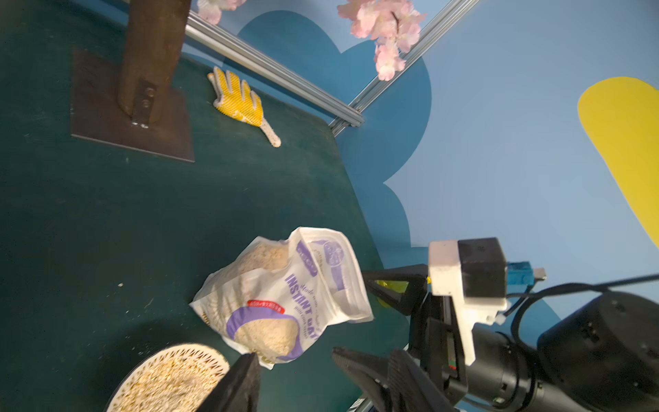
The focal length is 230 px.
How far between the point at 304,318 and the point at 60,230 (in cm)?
27.3

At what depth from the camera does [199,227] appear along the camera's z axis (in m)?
0.348

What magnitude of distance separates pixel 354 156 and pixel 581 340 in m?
0.687

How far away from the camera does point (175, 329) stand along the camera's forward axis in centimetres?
28.2

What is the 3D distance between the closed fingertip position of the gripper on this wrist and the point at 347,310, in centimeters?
14.7

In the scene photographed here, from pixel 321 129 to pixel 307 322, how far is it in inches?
24.50

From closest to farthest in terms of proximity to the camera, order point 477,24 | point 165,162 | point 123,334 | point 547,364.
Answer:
point 547,364 → point 123,334 → point 165,162 → point 477,24

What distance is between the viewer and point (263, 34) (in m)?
0.486

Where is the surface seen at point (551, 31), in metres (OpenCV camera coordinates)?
(0.488, -0.391, 0.501)

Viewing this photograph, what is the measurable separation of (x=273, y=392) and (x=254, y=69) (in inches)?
22.48

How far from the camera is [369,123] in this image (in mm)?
744

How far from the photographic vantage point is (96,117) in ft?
0.995

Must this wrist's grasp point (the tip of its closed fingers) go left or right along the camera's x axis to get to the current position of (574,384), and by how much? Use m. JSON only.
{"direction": "right", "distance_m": 0.173}

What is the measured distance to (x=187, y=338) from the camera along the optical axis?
0.942 ft

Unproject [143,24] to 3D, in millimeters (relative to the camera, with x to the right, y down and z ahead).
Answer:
(-193, -199, 246)

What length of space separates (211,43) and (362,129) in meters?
0.471

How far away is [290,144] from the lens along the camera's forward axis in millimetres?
587

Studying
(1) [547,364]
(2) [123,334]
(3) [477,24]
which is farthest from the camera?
(3) [477,24]

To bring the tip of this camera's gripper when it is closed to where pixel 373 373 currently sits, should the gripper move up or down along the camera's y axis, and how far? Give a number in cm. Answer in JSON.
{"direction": "down", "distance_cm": 5.8}

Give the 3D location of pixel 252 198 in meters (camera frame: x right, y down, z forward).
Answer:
(-0.138, -0.044, 0.437)

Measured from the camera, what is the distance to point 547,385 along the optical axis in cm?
18.0

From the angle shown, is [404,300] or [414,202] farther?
[414,202]

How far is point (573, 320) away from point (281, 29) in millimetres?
619

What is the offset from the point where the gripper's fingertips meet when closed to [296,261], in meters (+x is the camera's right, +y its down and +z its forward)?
(-0.028, -0.015, 0.135)

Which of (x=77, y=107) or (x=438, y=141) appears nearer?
(x=77, y=107)

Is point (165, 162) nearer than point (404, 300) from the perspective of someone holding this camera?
No

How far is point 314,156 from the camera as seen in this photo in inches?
25.48
